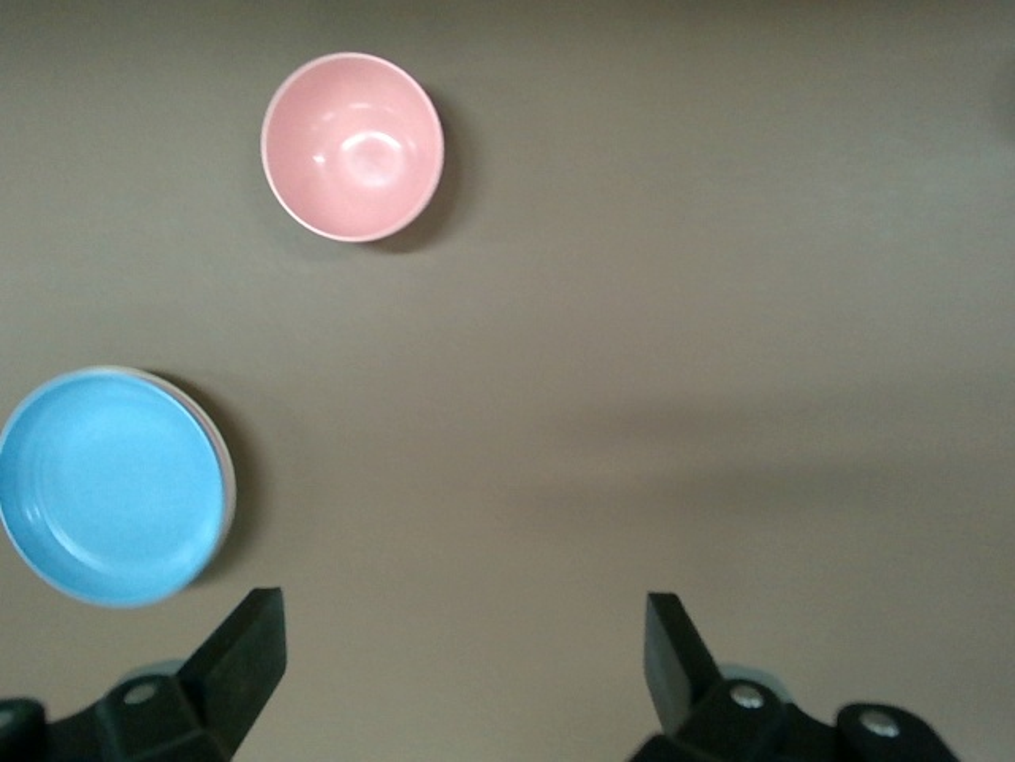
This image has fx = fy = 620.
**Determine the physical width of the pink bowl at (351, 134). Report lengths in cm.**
13.6

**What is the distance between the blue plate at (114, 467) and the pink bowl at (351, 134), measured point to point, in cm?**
35.2

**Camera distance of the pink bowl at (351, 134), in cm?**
49.1

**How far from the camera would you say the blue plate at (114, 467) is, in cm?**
53.1

